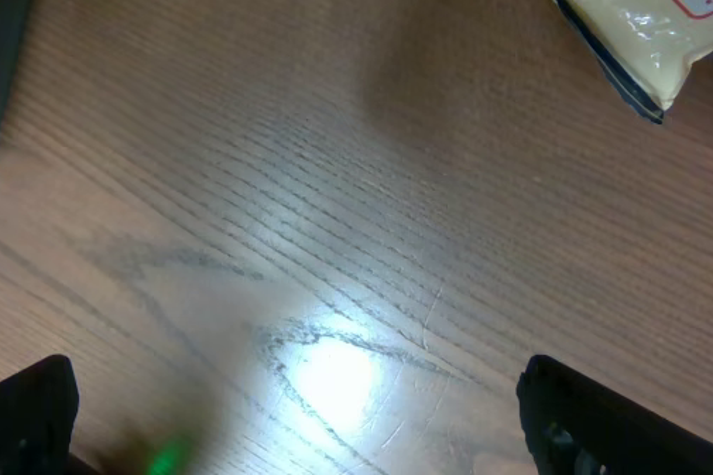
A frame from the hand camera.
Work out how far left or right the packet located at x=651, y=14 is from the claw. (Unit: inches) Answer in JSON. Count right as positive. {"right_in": 4.1}
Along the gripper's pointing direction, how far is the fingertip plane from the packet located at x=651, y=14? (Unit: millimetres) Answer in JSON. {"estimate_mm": 74}
